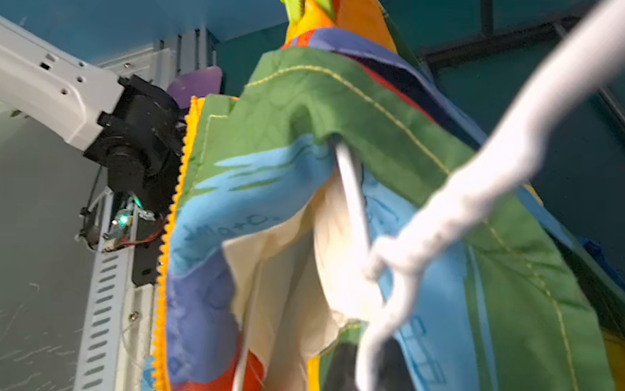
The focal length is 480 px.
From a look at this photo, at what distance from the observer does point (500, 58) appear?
1.987 ft

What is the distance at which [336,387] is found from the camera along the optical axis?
8.6cm

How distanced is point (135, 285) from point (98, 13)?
17.22 inches

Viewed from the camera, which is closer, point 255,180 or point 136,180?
point 255,180

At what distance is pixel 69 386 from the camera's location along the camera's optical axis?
514 millimetres

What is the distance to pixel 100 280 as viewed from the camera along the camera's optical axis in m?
0.57

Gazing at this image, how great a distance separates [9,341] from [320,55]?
550mm

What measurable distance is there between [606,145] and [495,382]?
19.12 inches

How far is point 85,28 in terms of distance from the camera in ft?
2.54

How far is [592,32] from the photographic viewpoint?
6.2cm

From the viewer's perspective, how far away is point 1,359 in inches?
21.68

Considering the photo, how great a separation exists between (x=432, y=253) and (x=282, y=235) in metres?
0.06

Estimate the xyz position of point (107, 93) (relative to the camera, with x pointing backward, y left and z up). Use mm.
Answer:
(-476, 199, 97)

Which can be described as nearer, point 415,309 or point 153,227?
point 415,309

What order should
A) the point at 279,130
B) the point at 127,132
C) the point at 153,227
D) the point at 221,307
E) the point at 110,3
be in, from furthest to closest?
1. the point at 110,3
2. the point at 153,227
3. the point at 127,132
4. the point at 221,307
5. the point at 279,130

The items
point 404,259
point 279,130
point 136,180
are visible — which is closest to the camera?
point 404,259

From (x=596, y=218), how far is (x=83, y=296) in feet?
1.78

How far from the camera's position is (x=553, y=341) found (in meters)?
0.12

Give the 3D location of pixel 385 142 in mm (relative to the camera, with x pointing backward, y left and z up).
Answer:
(-131, -21, 14)

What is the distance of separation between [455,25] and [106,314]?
0.56 meters

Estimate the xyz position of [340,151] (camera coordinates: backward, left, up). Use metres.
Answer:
(-0.134, -0.008, 0.012)

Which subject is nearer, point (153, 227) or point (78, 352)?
point (78, 352)

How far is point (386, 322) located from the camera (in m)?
0.10
